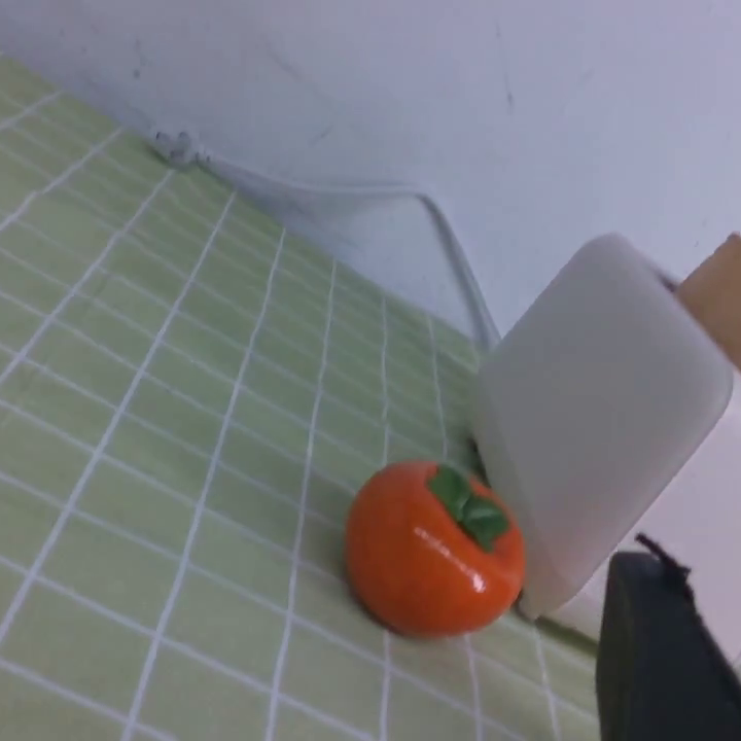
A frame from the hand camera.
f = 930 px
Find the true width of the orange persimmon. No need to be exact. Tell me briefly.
I'd say 8 centimeters.
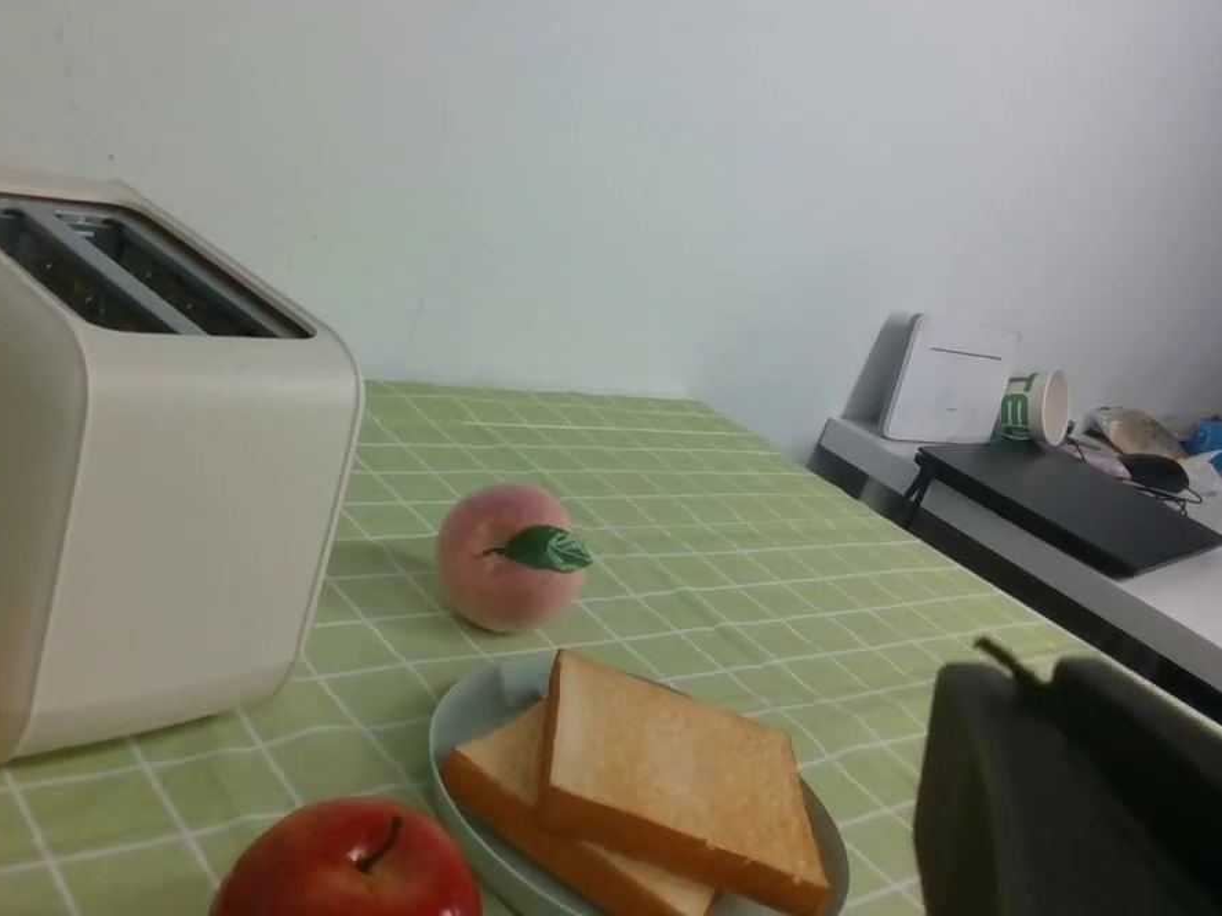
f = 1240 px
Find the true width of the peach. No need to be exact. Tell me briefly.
I'd say 7 centimeters.
